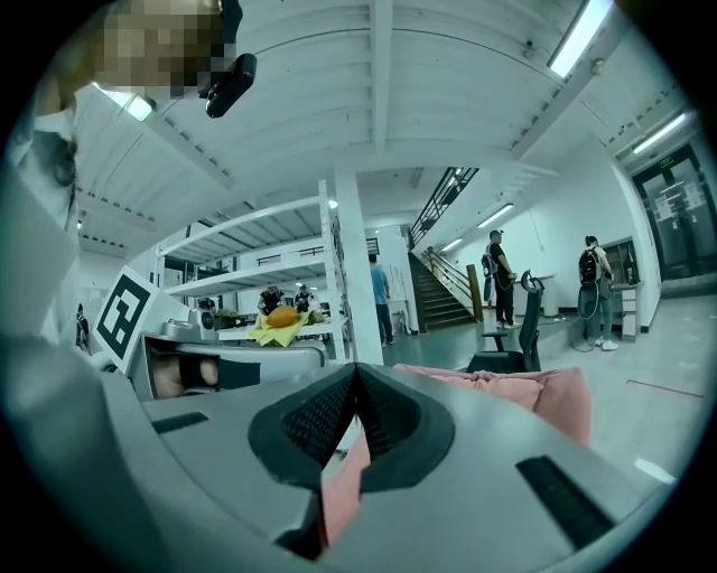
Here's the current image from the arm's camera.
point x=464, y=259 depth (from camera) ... 4.34 meters
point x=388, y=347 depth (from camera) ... 2.81 meters
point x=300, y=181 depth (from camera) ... 1.85 meters
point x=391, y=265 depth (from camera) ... 3.69 meters
